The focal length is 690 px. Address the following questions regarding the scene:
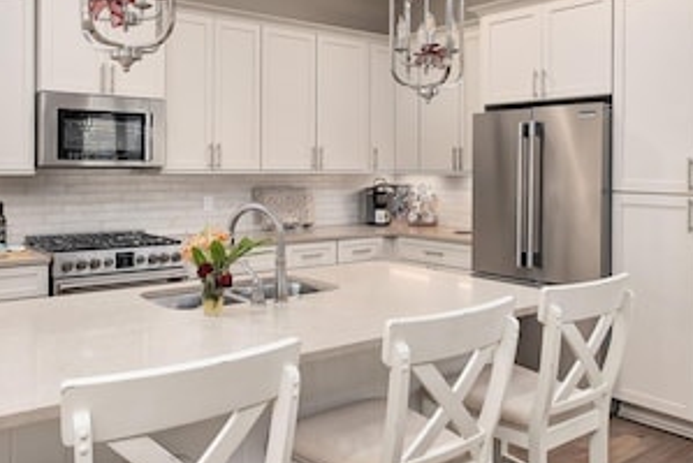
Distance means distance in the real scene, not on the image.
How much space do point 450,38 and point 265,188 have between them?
2.85 m

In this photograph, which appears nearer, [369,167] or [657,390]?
[657,390]

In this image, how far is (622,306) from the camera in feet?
7.57

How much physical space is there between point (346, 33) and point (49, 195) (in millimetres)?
2451

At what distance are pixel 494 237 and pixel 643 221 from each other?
87cm

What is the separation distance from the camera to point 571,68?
3.99 meters

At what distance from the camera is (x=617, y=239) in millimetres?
3886

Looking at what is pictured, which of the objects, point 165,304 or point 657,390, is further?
point 657,390

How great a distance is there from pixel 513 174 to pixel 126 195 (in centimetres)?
243

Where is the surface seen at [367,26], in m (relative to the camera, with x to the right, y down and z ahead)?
(0.17, -1.76, 5.76)

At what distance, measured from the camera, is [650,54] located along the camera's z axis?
144 inches

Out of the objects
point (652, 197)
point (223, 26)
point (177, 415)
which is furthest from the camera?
point (223, 26)

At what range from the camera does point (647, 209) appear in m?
3.75

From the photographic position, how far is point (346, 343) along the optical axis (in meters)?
1.89

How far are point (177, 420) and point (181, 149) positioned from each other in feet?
10.7

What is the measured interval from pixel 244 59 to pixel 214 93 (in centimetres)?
35

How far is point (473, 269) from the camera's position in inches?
176

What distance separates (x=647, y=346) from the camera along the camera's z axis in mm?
3802

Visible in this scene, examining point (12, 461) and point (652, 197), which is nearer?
point (12, 461)

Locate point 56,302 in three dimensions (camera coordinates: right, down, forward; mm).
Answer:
(-999, 237, 2359)

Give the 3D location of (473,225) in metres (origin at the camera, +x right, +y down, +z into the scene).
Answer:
(0.81, -0.05, 4.47)

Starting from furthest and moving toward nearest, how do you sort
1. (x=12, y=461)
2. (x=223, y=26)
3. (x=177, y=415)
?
(x=223, y=26), (x=12, y=461), (x=177, y=415)

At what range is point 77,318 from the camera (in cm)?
214
